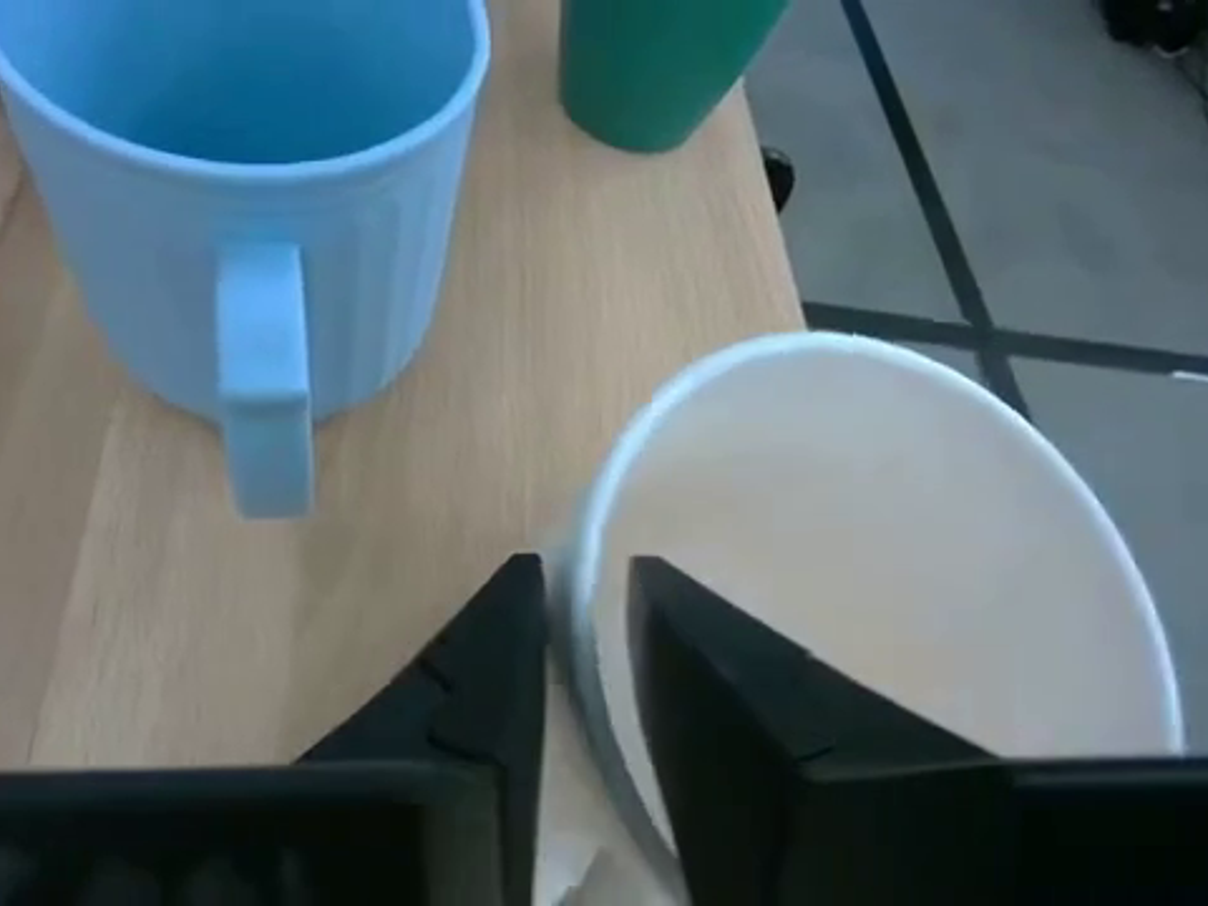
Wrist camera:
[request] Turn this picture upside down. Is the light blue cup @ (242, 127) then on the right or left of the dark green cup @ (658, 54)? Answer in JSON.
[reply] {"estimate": "right"}
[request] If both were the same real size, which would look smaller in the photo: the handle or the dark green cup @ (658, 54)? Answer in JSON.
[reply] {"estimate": "the dark green cup"}
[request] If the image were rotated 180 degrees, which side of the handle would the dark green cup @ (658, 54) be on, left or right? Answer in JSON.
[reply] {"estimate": "left"}
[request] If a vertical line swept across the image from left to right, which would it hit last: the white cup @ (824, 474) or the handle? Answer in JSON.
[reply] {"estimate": "the white cup"}
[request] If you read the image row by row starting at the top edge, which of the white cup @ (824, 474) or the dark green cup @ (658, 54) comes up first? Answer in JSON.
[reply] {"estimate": "the dark green cup"}
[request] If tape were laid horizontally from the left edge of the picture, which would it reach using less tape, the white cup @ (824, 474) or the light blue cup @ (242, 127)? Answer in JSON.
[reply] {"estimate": "the light blue cup"}
